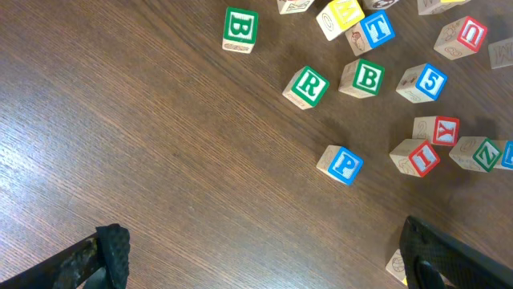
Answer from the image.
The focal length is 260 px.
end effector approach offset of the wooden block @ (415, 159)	172 millimetres.
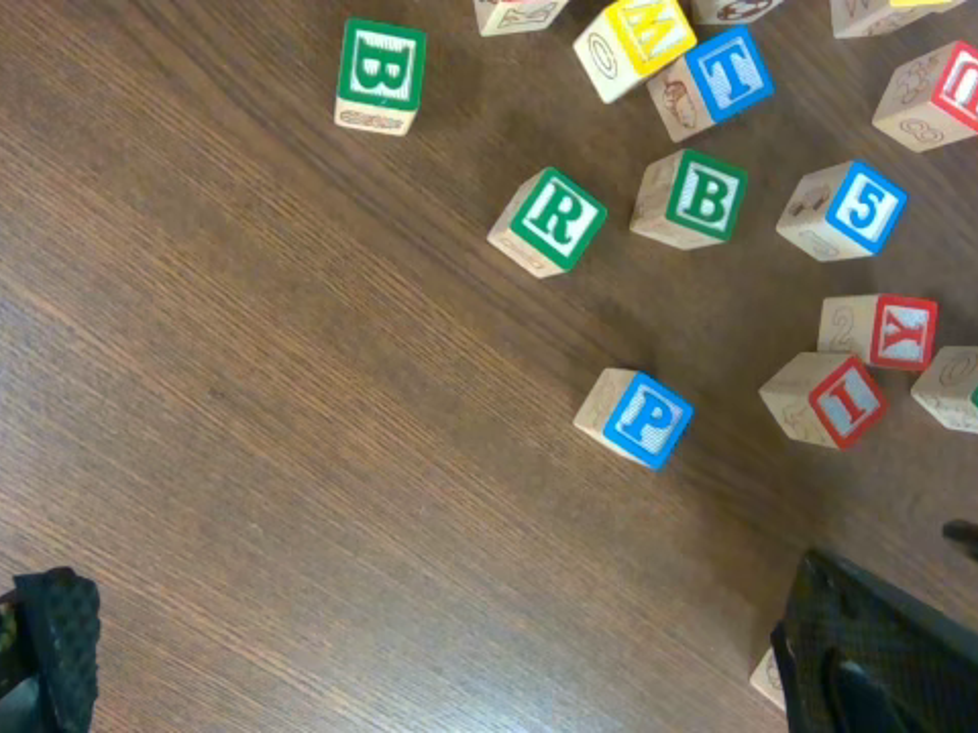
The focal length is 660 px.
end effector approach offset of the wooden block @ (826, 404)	172 millimetres.
